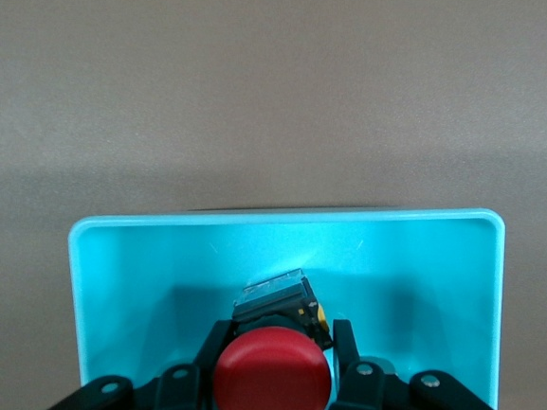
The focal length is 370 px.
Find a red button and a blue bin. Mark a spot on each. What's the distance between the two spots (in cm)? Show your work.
Red button: at (272, 373), depth ~ 11.8 cm
Blue bin: at (413, 276), depth ~ 19.2 cm
Difference across the image ~ 6.9 cm
Depth difference = 19.2 - 11.8 = 7.4 cm
Total distance = sqrt(difference across the image**2 + depth difference**2) = sqrt(6.9**2 + 7.4**2) = 10.1 cm
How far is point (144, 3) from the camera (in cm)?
18.0
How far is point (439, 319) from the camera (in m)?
0.168
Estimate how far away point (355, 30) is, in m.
0.184
